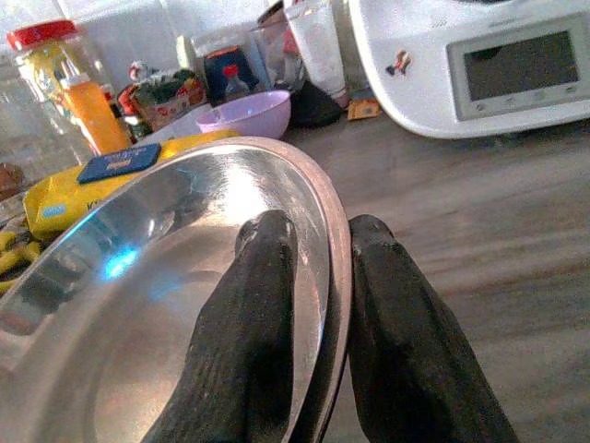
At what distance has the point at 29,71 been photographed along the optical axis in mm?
620

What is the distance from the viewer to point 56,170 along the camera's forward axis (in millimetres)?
673

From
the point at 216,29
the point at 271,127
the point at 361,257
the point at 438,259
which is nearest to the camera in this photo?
the point at 361,257

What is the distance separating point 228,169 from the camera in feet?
0.53

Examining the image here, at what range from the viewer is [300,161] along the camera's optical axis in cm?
12.0

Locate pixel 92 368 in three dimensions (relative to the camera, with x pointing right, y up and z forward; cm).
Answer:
(-9.2, -6.8, 16.8)

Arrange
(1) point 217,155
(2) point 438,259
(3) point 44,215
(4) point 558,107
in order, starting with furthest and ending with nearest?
(3) point 44,215 > (4) point 558,107 > (2) point 438,259 > (1) point 217,155

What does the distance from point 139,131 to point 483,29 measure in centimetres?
45.4

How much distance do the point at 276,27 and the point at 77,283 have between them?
0.49 meters

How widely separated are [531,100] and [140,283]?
1.090 feet

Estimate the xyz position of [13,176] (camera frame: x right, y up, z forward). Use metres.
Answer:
(-0.508, 0.074, 0.668)

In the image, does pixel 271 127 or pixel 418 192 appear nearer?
pixel 418 192

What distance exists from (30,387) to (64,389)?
0.046 ft

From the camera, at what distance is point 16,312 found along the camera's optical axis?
17.1cm

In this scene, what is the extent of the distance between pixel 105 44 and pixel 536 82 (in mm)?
658

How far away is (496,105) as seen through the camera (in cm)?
32.2

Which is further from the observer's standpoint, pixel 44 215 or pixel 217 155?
pixel 44 215

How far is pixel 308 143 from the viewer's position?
49.6cm

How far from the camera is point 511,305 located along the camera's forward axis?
7.32 inches

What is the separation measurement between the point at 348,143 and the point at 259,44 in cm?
24.6

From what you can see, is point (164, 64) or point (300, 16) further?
point (164, 64)

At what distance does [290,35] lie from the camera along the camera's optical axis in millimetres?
543

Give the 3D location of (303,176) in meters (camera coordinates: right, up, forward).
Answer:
(0.003, 0.012, 0.114)
